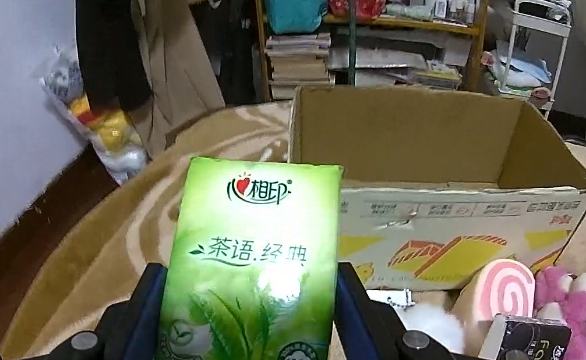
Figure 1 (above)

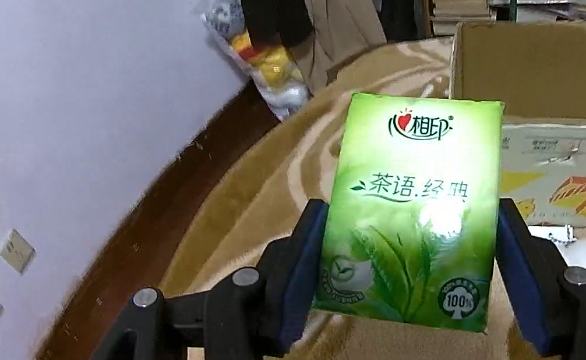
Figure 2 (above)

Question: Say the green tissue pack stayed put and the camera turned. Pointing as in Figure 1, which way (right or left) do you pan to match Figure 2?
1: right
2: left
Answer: 2

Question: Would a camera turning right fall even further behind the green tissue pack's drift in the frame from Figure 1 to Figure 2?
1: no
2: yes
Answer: 1

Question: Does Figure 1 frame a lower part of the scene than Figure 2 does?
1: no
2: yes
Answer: 1

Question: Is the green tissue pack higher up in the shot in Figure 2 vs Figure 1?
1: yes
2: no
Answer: 1

